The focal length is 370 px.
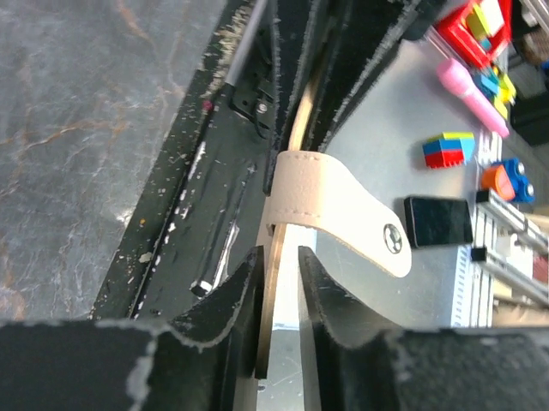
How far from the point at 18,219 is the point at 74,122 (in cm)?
9.1

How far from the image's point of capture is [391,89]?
1.903 feet

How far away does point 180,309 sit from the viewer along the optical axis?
13.59 inches

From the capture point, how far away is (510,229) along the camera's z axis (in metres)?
0.706

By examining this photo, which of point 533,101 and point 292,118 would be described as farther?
point 533,101

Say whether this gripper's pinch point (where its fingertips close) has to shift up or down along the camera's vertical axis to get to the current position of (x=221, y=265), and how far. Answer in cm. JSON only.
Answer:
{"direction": "down", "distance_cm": 4.0}

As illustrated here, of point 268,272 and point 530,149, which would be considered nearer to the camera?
point 268,272

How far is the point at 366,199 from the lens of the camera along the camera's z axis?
0.109 m

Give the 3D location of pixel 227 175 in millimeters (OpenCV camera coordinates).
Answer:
(-49, -32, 395)

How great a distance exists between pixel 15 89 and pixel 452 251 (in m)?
0.610

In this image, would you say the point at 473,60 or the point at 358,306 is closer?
the point at 358,306

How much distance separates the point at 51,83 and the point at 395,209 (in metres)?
0.440

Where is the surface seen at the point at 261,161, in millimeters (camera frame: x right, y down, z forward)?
(-15, -50, 420)

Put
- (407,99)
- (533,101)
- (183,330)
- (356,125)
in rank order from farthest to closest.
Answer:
(533,101) > (407,99) > (356,125) > (183,330)

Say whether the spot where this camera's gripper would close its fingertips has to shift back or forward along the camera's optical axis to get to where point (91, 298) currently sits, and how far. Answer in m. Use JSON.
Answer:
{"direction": "forward", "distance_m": 0.158}

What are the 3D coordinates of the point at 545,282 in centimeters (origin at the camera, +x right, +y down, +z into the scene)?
(56.0, 15.9, 74.4)

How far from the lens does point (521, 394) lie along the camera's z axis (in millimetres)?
29

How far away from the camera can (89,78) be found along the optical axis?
334 mm

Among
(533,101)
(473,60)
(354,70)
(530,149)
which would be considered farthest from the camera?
(530,149)

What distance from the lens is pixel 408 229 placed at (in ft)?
1.769

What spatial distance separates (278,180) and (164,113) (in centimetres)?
29.5

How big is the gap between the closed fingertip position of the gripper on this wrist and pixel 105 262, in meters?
0.225

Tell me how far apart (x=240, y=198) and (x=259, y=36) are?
199mm

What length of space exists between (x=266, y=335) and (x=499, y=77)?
2.814 feet

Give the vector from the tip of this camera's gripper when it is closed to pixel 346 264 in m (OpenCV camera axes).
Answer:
(0.089, 0.055, 0.319)

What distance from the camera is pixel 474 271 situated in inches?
24.81

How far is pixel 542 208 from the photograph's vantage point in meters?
2.763
